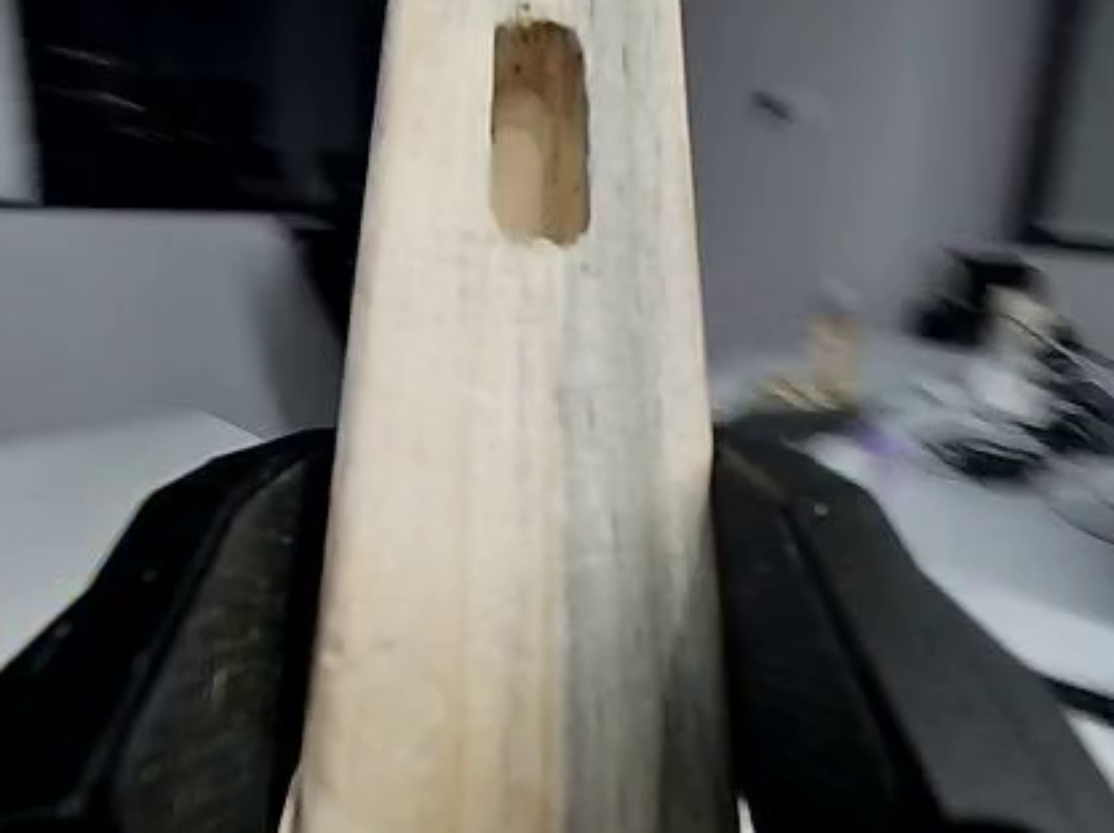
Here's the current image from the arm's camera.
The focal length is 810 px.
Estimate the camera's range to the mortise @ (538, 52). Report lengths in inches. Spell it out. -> Four inches
